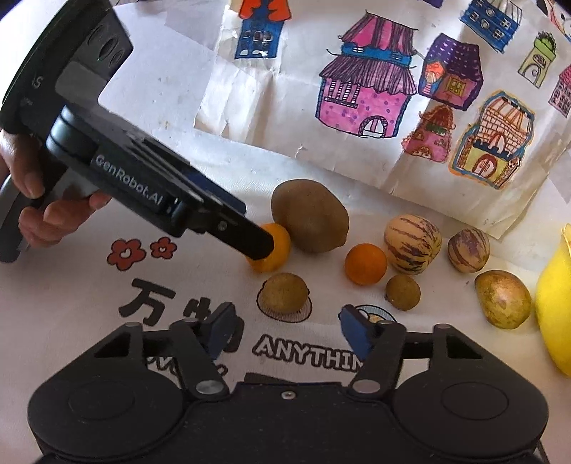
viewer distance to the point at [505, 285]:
18.9 cm
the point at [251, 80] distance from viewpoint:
19.7 cm
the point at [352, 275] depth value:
20.1 cm
